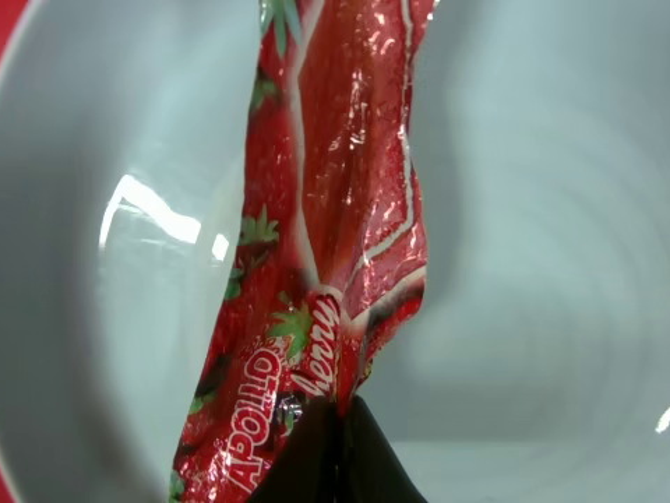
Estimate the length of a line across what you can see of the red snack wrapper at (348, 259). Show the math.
Physical span ≈ 3.6 cm
Endpoints: (238, 239), (425, 274)
Span in the image = sqrt((425 - 238)^2 + (274 - 239)^2) = 190 px
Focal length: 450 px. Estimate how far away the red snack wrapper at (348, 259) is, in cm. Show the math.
Distance = focal length * physical span / span in the image = 450 * 3.6 / 190 = 8.5 cm
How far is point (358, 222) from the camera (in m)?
0.080
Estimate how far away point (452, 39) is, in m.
0.082
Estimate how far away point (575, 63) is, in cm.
7.9
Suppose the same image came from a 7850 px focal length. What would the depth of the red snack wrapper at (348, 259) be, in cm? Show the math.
Distance = focal length * physical span / span in the image = 7850 * 3.6 / 190 = 148.7 cm
